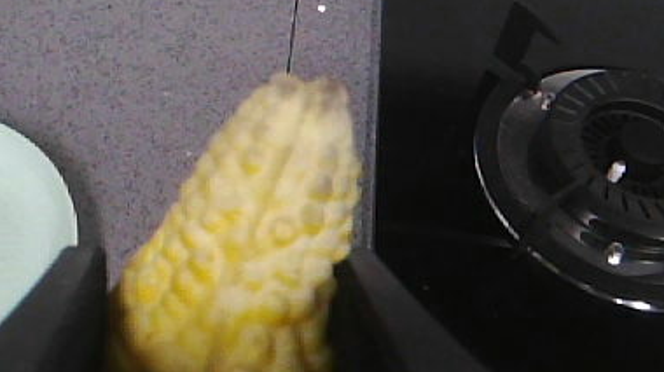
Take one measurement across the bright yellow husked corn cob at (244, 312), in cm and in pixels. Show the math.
True size ~ 2.8 cm
Edges: (111, 302), (325, 319)
Size in the image = sqrt((325 - 111)**2 + (319 - 302)**2) = 215 px
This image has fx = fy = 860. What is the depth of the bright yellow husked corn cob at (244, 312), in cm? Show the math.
Depth = focal length * true size / size in the image = 860 * 2.8 / 215 = 11.2 cm
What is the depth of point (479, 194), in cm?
51.7
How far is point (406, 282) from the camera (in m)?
0.479
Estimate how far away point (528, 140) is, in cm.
53.0
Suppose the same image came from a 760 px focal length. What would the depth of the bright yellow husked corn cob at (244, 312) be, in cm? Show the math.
Depth = focal length * true size / size in the image = 760 * 2.8 / 215 = 9.9 cm
